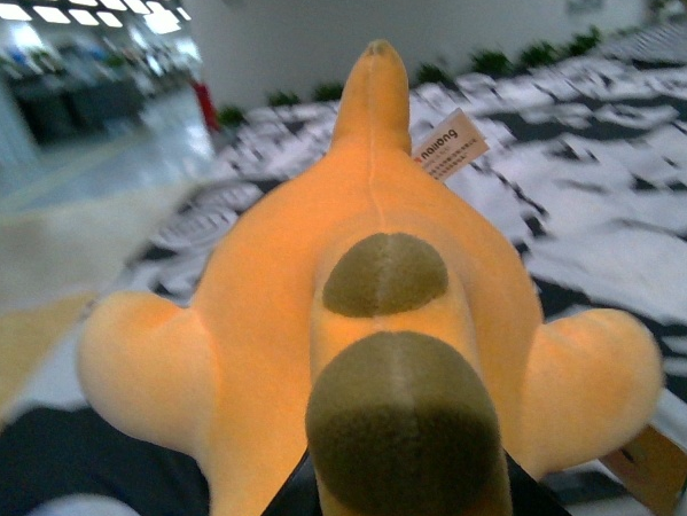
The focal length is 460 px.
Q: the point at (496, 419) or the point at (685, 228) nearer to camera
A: the point at (496, 419)
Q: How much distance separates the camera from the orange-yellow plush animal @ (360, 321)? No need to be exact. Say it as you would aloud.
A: seventy-four millimetres
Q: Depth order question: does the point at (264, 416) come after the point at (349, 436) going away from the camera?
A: yes
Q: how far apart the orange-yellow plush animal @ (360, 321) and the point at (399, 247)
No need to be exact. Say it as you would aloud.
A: fourteen millimetres
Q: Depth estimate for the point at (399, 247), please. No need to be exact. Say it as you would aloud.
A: seventy-five millimetres
